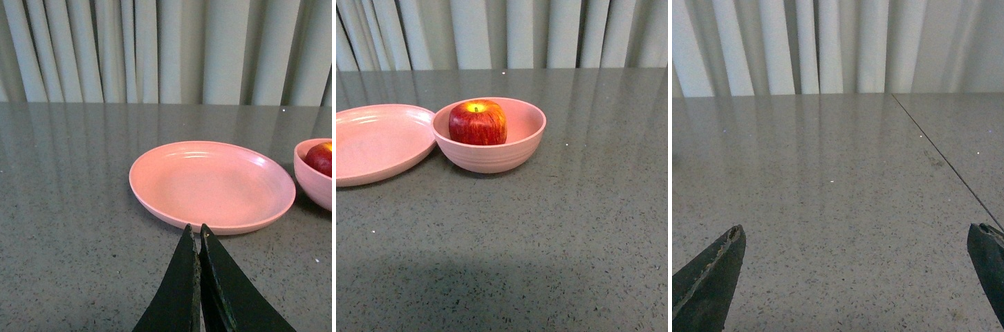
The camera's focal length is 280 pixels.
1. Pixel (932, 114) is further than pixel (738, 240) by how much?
50.1 cm
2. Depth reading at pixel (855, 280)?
22.7 cm
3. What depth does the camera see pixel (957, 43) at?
70.6 cm
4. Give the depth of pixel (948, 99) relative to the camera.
69.1 cm
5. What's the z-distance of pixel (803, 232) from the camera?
27.4 cm
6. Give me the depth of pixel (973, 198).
33.1 cm
